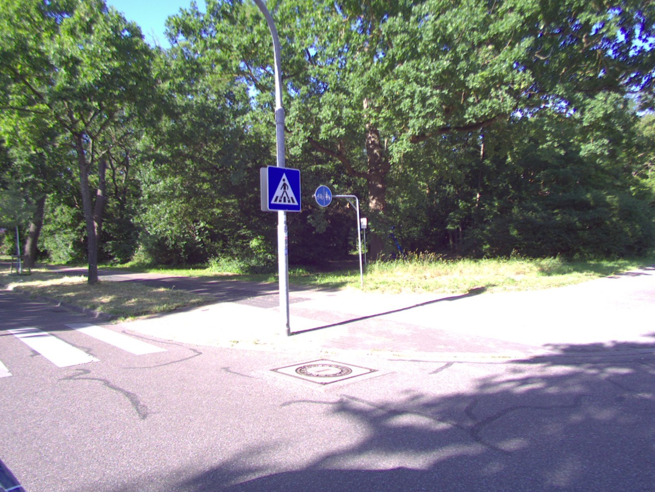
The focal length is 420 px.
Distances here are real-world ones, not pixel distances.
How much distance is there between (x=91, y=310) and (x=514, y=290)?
37.5 ft

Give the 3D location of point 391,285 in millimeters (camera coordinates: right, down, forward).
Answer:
(2023, 1201, 13347)

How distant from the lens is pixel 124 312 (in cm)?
993

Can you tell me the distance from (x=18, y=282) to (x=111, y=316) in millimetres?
13822

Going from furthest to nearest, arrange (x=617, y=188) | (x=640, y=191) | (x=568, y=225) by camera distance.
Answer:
1. (x=640, y=191)
2. (x=617, y=188)
3. (x=568, y=225)

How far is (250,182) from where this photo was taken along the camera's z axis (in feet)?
59.2

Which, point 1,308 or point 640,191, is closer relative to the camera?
point 1,308

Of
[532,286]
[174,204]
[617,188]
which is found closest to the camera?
[532,286]

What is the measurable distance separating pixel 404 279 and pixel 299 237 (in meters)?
7.06

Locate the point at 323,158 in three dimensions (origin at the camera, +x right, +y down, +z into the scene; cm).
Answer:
(-25, -472, 2315)

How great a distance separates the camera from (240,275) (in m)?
20.3

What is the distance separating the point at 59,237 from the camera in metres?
38.3

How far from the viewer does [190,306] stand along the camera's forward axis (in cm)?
1087

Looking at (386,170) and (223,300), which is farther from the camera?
(386,170)

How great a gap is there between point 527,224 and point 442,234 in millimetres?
14493

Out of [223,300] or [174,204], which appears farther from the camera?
[174,204]

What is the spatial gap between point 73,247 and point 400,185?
3107 centimetres

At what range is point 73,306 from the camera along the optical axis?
37.9 feet

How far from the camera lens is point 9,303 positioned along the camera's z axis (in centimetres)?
1287

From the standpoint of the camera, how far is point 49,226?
3606 cm

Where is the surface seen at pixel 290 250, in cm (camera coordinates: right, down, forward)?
(-198, 23, 2203)

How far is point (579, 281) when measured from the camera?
14029 millimetres

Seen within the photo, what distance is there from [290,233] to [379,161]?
19.7ft
